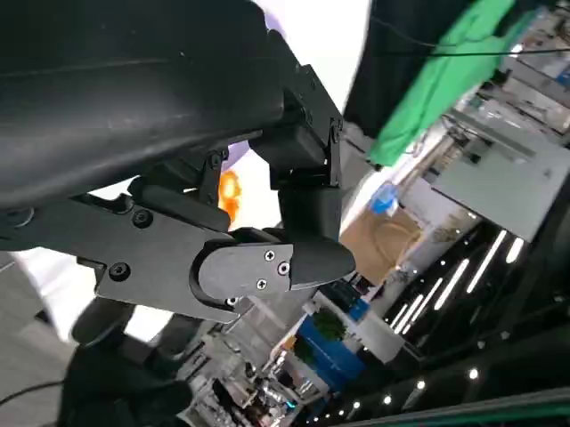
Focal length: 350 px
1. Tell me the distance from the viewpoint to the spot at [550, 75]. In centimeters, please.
535.1
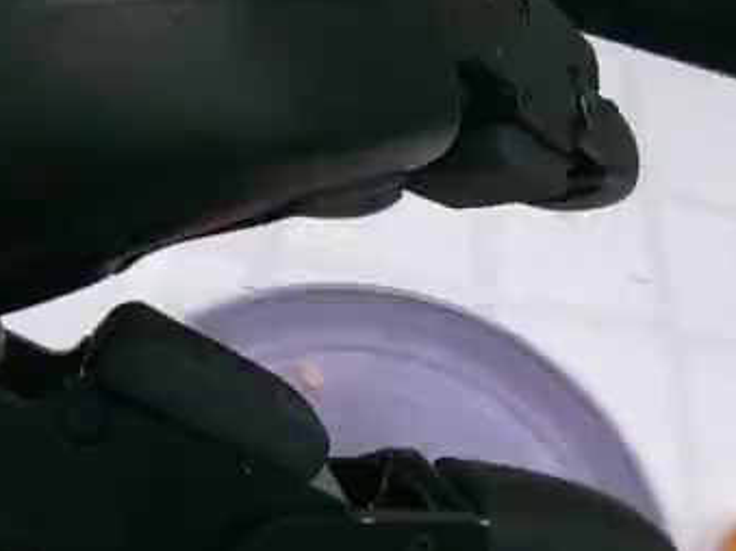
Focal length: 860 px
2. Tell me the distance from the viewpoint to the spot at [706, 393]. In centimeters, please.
35.0
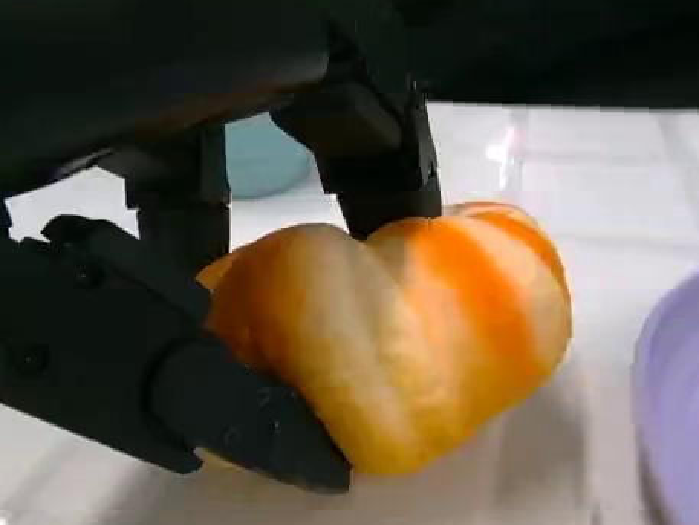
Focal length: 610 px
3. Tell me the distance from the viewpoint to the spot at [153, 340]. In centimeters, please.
9.4
